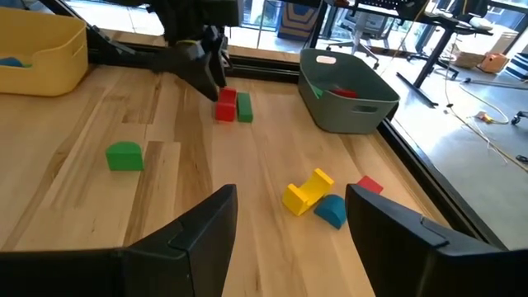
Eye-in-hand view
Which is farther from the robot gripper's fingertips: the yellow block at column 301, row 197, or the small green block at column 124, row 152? The small green block
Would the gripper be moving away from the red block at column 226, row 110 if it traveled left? No
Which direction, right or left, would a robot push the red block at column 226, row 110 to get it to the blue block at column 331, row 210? Right
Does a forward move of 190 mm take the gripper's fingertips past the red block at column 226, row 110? No
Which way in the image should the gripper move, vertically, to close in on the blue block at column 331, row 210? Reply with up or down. Down
